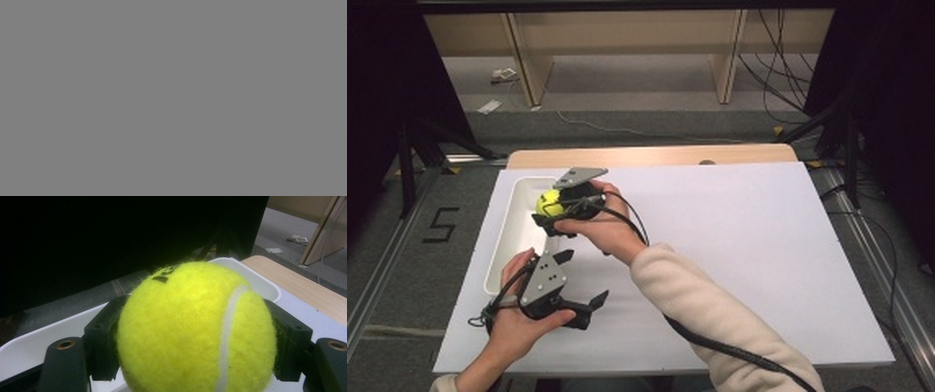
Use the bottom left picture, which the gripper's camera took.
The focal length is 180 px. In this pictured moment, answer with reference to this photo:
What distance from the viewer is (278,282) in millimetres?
378

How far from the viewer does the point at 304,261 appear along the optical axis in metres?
1.441

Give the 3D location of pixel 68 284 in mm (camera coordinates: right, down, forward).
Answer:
(-611, -59, 1039)

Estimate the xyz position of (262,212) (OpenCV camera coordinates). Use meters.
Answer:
(0.559, -0.510, 1.108)

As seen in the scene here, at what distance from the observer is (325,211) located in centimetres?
122.0

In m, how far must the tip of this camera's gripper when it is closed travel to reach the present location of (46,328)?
0.148

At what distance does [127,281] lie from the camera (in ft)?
4.600

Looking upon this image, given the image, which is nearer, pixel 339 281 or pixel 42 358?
pixel 42 358

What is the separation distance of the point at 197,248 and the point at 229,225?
276 mm

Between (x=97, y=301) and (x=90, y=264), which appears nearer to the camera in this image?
(x=90, y=264)

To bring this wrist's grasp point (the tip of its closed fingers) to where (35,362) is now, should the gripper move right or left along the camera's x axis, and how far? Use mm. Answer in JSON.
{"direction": "left", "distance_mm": 149}

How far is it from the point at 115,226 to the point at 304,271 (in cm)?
144.4

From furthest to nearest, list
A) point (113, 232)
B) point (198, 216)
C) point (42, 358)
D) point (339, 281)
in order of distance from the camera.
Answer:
1. point (339, 281)
2. point (198, 216)
3. point (113, 232)
4. point (42, 358)

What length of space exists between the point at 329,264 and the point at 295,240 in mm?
414

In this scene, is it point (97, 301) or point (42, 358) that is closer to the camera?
point (42, 358)

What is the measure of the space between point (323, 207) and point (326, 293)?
1.304m

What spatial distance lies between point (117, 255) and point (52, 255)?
12.88 inches

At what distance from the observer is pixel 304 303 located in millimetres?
304

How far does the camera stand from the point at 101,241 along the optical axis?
96.4 centimetres

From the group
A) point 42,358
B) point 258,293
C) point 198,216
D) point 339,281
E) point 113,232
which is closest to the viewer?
point 42,358

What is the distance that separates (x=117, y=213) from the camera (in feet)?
3.000

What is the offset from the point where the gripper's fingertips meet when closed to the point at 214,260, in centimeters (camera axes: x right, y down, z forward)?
(4.7, -5.1, 12.9)

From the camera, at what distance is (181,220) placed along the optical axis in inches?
44.07

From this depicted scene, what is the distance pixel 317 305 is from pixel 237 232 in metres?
1.077

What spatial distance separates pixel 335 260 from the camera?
4.875 ft

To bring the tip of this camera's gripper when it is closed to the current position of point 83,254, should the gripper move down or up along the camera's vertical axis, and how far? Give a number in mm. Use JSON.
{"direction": "up", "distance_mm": 222}

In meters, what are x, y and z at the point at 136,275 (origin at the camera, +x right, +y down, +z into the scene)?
(-0.293, -0.149, 1.448)
